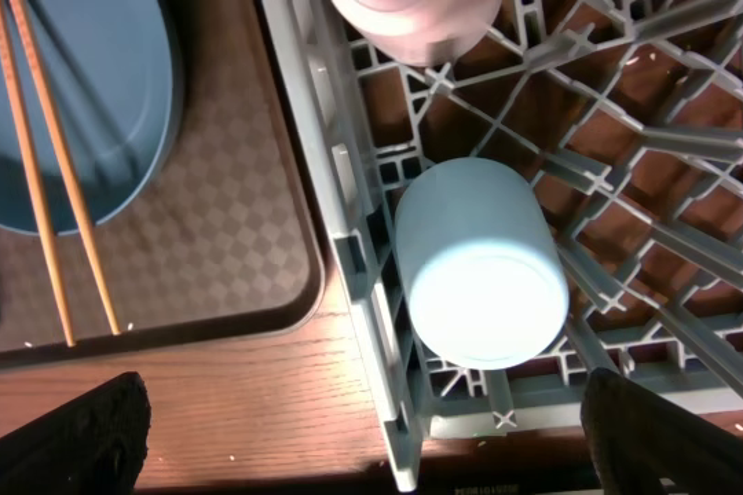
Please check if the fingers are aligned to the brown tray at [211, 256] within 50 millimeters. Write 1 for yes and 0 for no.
0
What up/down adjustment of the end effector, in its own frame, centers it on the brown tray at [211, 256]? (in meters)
It's 0.07 meters down.
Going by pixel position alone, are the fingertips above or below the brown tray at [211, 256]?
The fingertips appear below the brown tray at [211, 256] in the picture.
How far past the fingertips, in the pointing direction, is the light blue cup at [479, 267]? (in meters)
About 0.09 meters along the axis.
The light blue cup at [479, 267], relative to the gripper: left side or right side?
Right, I think.
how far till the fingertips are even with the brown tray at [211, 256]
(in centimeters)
Roughly 21 centimeters ahead of the tips.
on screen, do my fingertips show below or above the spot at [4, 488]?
The fingertips appear above the spot at [4, 488] in the shot.
